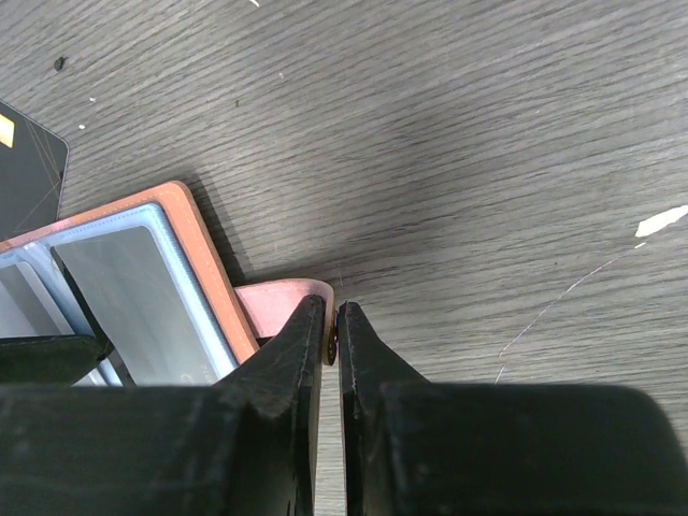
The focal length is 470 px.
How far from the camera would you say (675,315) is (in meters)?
0.130

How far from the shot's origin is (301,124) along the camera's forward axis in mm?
138

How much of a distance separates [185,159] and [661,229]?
142 mm

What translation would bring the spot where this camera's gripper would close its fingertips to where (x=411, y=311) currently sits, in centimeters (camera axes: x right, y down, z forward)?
(2.6, 0.0, 0.4)

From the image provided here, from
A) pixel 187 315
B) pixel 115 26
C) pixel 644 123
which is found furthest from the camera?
pixel 187 315

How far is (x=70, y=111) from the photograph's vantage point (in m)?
0.160

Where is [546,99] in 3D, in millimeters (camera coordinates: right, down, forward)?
(51, -40, 117)

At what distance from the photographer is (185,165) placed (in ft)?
0.510

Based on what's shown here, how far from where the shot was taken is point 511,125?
0.122 metres

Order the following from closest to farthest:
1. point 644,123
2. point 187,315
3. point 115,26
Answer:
point 644,123 → point 115,26 → point 187,315

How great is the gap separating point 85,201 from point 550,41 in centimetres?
16.4

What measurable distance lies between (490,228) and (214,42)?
0.318ft

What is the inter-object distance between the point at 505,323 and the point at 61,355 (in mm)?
171

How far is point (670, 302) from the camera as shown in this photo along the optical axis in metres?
0.129

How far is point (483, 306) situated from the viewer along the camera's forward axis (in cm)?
14.5

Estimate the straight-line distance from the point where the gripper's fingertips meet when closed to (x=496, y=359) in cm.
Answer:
5.6

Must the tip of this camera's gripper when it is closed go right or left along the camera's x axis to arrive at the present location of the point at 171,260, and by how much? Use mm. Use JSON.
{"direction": "left", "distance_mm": 54}

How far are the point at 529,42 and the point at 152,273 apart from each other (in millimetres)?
136

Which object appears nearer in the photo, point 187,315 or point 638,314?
point 638,314

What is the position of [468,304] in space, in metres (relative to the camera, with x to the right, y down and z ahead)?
(0.039, 0.015, 0.147)

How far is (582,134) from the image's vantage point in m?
0.118

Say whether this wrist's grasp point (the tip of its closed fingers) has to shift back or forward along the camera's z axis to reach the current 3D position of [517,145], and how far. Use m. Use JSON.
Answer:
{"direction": "back", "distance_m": 0.026}

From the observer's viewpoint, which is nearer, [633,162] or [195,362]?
[633,162]

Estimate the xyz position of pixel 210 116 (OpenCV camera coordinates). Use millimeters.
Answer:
(-42, -44, 145)

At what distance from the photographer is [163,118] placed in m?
0.150

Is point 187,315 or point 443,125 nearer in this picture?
point 443,125

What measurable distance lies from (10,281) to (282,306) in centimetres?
12.2
